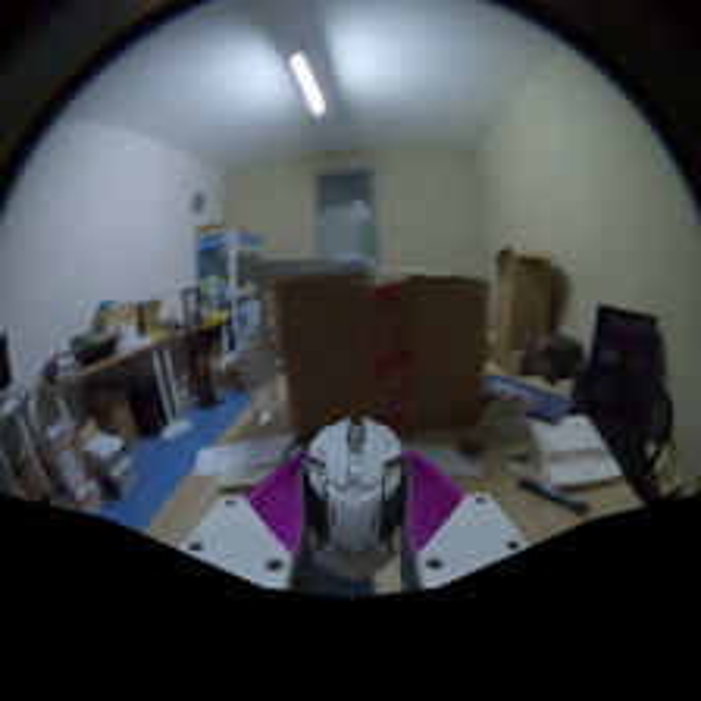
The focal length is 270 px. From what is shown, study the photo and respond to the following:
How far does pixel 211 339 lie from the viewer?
2.748 metres

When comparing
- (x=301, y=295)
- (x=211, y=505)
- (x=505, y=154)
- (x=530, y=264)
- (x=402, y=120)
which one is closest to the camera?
(x=211, y=505)

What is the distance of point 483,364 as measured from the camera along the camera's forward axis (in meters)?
0.524

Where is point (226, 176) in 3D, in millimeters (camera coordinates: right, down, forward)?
(-2080, -2904, 3551)

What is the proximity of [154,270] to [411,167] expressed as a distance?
3606 mm

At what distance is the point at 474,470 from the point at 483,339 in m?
0.260

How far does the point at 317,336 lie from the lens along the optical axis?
48.8 centimetres

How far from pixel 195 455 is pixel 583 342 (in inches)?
110.99

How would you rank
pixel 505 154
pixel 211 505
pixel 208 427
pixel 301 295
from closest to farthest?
pixel 211 505 → pixel 301 295 → pixel 208 427 → pixel 505 154

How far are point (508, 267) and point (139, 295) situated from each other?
3.430 metres

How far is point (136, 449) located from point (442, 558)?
2.266 m

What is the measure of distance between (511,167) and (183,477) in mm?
3969

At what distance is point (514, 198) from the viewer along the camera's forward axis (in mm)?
2189

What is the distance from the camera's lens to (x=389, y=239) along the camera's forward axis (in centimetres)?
351.9

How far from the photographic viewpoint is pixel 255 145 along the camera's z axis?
115.21 inches

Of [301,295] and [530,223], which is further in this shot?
[530,223]

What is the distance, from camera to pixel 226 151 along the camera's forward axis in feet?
9.502

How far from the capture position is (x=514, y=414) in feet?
1.560

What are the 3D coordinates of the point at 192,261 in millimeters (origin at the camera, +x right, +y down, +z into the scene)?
(-2101, -1175, 3055)

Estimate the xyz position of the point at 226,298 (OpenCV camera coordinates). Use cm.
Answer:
(-155.4, -64.0, 315.2)

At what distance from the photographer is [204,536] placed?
0.221 ft

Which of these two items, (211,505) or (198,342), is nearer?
(211,505)

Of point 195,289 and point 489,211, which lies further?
point 489,211
